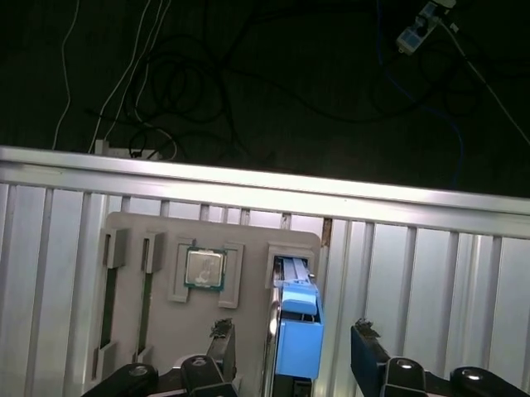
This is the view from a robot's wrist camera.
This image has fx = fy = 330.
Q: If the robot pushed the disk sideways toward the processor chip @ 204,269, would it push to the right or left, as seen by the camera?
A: Left
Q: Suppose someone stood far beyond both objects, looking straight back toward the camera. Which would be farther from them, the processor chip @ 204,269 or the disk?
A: The disk
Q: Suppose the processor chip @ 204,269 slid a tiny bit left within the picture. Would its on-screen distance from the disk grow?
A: Yes
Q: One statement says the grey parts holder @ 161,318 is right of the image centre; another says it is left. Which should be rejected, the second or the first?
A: The first
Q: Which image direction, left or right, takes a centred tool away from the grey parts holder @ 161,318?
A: Right
